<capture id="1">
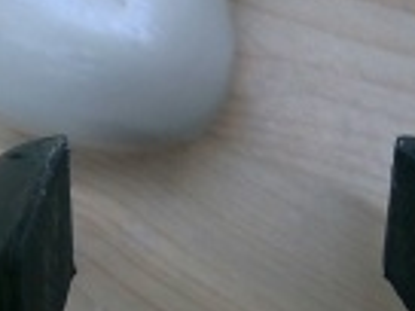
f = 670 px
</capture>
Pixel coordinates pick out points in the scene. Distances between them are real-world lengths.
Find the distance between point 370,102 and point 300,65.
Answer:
1.5 cm
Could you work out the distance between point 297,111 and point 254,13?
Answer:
2.2 cm
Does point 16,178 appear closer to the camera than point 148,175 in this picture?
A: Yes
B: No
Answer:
A: Yes
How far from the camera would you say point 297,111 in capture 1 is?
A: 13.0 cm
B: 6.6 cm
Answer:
A: 13.0 cm
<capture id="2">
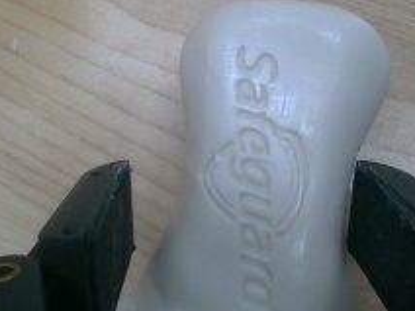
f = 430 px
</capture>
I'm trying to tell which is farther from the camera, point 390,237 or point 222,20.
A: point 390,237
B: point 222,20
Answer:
B: point 222,20
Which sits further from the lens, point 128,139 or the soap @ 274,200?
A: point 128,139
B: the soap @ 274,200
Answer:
A: point 128,139
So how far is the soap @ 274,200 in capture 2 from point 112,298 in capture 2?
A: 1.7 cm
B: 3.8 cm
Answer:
B: 3.8 cm
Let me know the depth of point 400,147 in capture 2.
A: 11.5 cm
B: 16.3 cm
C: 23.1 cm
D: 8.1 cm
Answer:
A: 11.5 cm
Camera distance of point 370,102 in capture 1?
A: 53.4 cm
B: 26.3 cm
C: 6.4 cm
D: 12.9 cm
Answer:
D: 12.9 cm
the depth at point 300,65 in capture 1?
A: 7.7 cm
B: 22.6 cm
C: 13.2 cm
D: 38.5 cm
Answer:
C: 13.2 cm
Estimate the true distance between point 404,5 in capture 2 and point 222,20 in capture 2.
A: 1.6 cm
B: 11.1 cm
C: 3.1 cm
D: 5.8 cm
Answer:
D: 5.8 cm
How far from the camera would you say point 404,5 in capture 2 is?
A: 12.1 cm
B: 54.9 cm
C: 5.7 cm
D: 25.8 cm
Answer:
A: 12.1 cm
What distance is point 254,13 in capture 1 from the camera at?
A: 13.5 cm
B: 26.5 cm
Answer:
A: 13.5 cm
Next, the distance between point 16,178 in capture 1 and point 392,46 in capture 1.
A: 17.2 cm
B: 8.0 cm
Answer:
B: 8.0 cm
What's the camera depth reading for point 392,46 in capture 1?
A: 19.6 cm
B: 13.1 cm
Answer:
B: 13.1 cm
